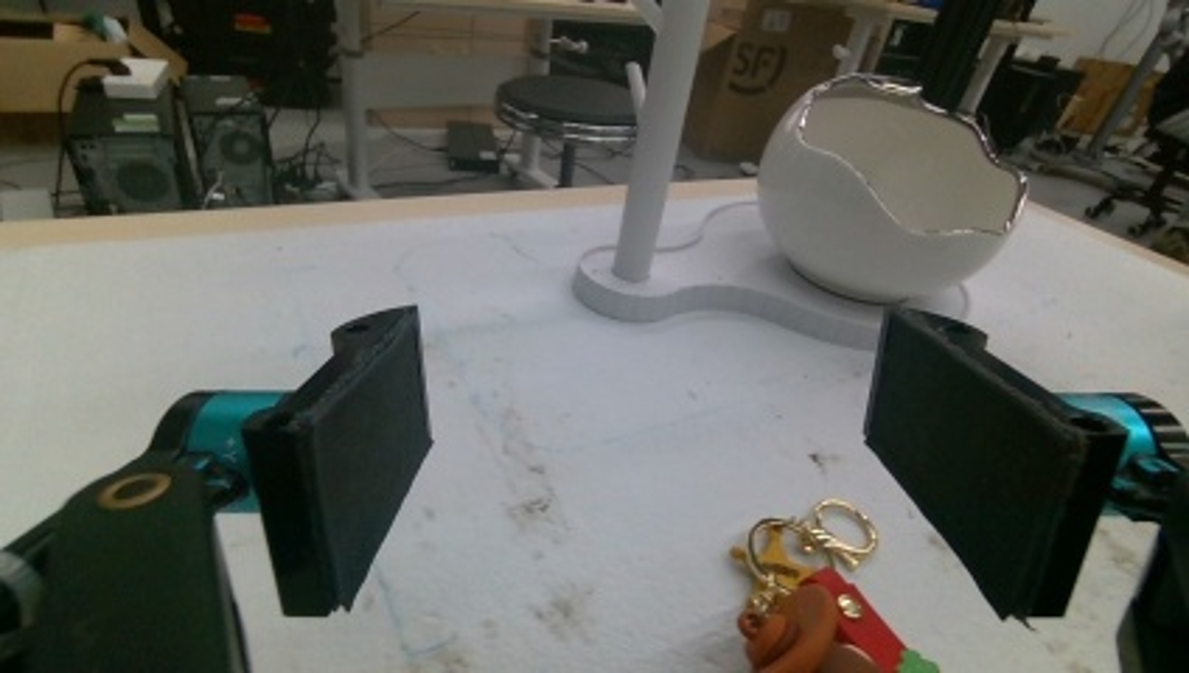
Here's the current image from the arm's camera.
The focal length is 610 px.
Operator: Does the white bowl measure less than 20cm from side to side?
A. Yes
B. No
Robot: A. Yes
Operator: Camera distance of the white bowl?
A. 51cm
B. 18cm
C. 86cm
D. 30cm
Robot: D. 30cm
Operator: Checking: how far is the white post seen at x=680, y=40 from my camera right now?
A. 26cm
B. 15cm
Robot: A. 26cm
